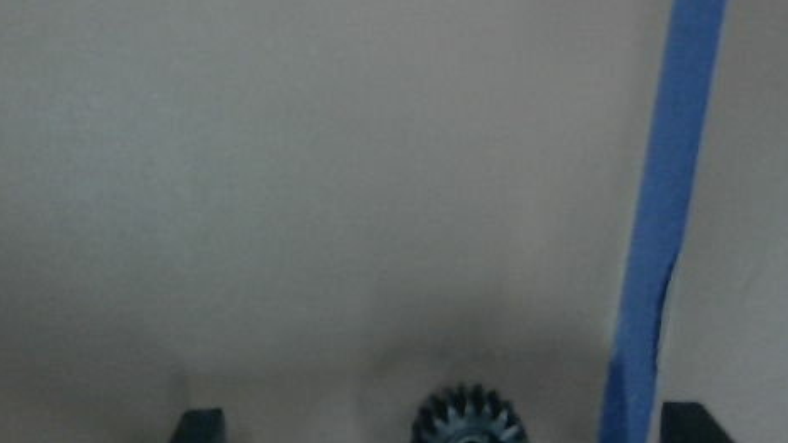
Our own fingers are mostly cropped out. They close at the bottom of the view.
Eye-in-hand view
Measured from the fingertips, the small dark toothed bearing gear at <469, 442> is 1.3 centimetres away.
